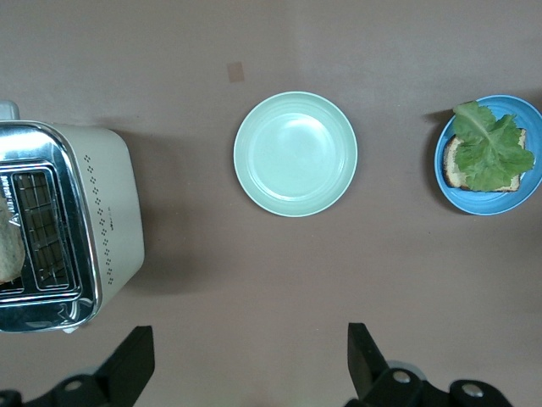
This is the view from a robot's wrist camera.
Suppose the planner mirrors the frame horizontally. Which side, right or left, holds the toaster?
right

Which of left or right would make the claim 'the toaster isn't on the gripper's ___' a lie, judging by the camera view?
left

